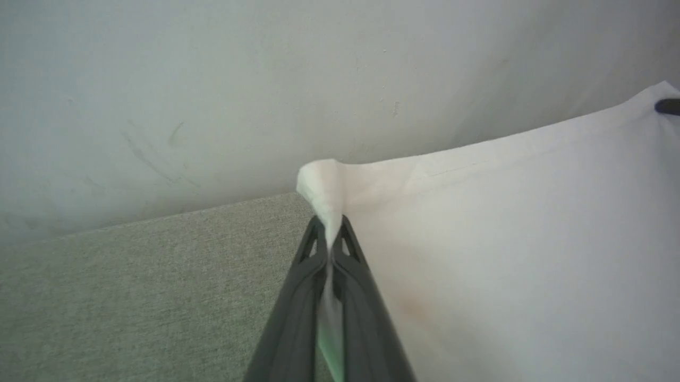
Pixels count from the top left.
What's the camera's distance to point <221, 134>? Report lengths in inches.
Approx. 9.7 in

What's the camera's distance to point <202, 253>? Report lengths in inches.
Approx. 6.7 in

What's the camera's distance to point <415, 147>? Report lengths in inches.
Approx. 12.7 in

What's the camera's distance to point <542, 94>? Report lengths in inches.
Approx. 11.8 in

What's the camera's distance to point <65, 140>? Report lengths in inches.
Approx. 8.4 in

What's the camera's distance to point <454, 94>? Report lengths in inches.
Approx. 10.7 in

